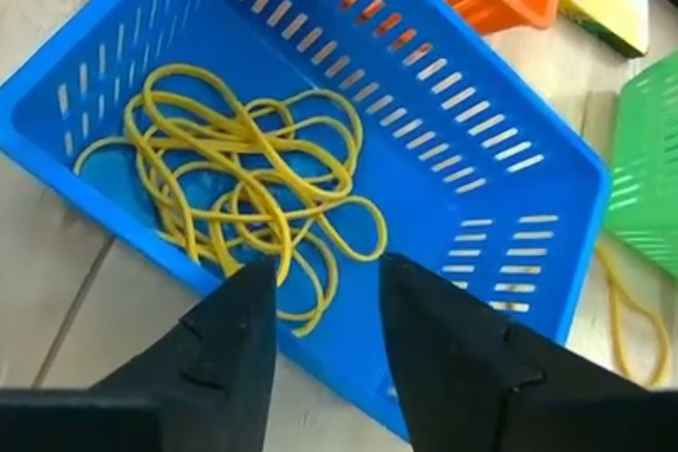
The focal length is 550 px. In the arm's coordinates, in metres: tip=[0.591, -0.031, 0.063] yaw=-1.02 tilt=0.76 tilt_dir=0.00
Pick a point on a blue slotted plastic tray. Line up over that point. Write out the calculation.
Blue slotted plastic tray: pixel (417, 214)
Where the gripper would land: (216, 294)
Offset right in the image ≈ 0.079 m
Offset up in the image ≈ 0.033 m
Image right, in the arm's axes = (cos(yaw), sin(yaw)) = (cos(-1.02), sin(-1.02)) = (0.523, -0.852)
Image up, in the arm's axes = (-sin(yaw), cos(yaw)) = (0.852, 0.523)
Move = offset right × image right + offset up × image up = 0.079 × (0.523, -0.852) + 0.033 × (0.852, 0.523) = (0.069, -0.050) m
New position = tip + move = (0.591, -0.031) + (0.069, -0.050) = (0.660, -0.081) m
Distance to move = √(0.069² + (-0.050)²) = 0.085 m
Lined up before the move (within 0.02 m)? 0.085 ≥ 0.02, so no
